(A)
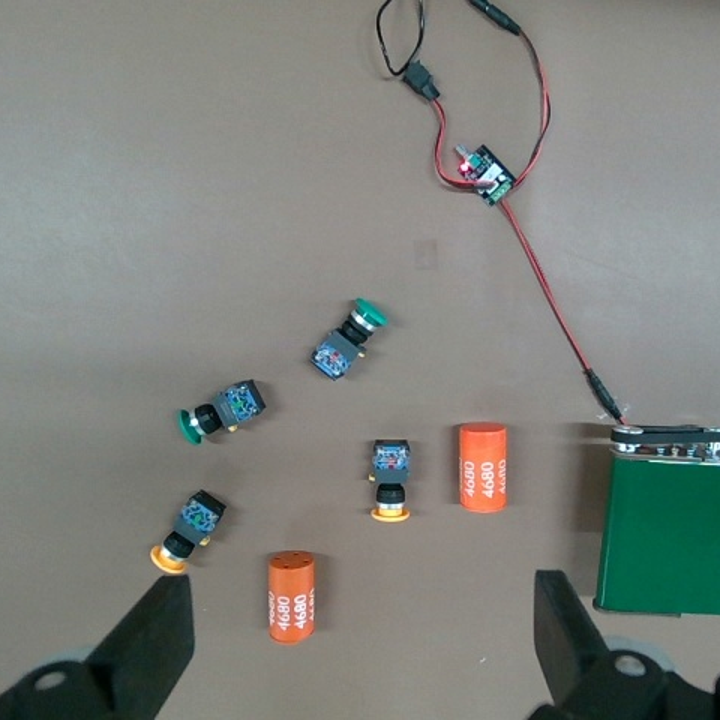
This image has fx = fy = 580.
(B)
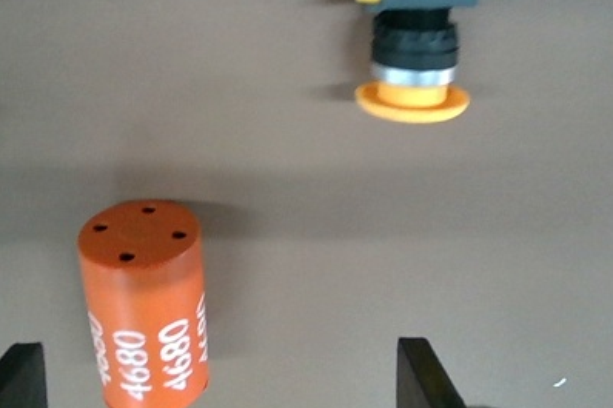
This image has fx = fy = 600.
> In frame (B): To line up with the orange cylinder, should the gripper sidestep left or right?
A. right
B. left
B. left
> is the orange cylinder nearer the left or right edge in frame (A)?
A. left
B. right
B. right
